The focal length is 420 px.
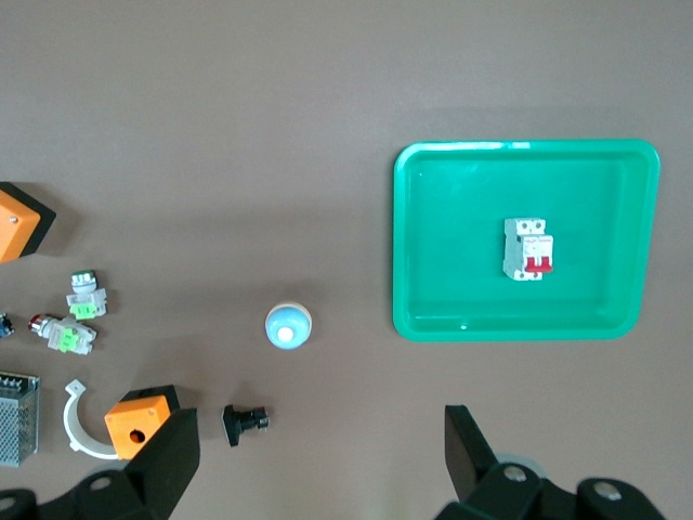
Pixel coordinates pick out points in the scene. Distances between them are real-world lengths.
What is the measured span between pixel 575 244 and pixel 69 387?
749 mm

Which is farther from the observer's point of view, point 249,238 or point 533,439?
point 533,439

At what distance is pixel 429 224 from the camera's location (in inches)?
22.22

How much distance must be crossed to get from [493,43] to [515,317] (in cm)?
36.1

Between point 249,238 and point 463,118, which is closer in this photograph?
point 463,118

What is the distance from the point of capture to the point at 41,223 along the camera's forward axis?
548 mm

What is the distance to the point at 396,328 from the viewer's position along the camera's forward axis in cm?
56.9

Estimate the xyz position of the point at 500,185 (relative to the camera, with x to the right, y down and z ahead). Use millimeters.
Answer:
(200, -100, 552)

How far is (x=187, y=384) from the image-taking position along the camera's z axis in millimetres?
620

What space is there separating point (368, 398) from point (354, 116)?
0.399 m

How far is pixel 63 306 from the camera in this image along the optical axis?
0.593 meters

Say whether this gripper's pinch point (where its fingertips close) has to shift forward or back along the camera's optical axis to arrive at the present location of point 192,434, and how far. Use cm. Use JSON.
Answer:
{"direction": "back", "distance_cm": 1.8}

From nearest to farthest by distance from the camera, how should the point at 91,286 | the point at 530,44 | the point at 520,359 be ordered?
the point at 530,44 → the point at 91,286 → the point at 520,359

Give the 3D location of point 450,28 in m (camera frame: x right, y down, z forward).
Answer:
(0.125, -0.286, 0.511)

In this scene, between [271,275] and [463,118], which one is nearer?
[463,118]

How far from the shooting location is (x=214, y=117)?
535 mm

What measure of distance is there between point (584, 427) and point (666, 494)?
18.7cm

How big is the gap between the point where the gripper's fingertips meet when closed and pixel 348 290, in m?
0.423

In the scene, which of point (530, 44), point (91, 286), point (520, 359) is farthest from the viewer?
point (520, 359)

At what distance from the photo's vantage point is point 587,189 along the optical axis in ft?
1.810

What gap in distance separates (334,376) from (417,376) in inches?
4.82

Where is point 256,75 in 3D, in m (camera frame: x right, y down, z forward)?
(-0.117, -0.234, 0.524)

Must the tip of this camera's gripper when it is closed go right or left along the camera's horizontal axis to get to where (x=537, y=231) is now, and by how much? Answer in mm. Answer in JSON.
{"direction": "right", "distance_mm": 245}

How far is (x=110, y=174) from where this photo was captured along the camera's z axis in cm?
55.2

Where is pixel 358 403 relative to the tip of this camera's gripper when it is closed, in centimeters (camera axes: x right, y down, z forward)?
(2.6, 15.2, 46.2)

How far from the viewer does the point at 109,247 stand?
1.885 ft

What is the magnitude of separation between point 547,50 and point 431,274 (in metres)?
0.317
